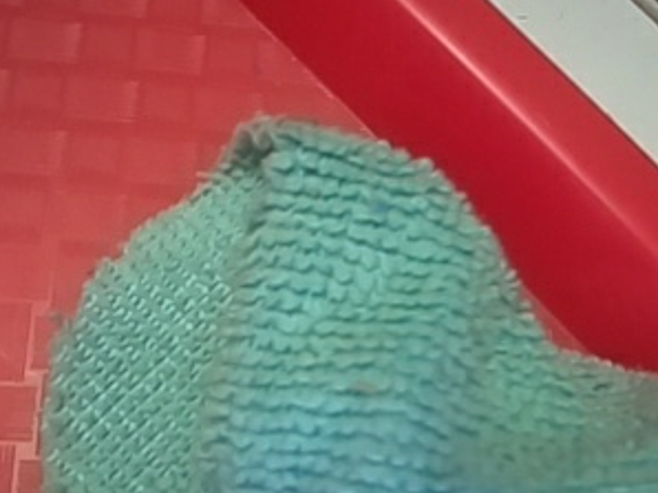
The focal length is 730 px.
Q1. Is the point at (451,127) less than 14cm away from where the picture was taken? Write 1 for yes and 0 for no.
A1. 1

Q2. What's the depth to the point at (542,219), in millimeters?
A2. 94mm.

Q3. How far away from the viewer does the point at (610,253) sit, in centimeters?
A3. Depth: 9.0cm.

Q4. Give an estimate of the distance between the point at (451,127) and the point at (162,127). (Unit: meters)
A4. Roughly 0.039m in a straight line.

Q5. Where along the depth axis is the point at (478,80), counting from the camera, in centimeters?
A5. Roughly 9.1cm from the viewpoint.

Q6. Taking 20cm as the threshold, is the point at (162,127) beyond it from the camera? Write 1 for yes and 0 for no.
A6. 0

